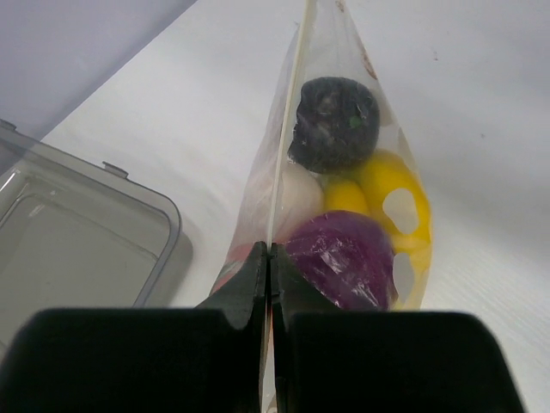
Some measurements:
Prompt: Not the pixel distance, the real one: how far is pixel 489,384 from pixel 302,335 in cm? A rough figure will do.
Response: 2

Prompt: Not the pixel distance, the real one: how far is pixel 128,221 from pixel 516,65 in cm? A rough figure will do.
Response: 51

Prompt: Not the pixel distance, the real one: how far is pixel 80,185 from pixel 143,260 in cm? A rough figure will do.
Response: 16

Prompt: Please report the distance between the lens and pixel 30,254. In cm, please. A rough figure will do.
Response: 46

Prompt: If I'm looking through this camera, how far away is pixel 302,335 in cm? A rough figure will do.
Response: 4

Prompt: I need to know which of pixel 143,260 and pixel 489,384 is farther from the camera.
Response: pixel 143,260

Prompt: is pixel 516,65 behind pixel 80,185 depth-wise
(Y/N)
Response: N

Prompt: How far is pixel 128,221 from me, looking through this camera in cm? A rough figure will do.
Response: 44

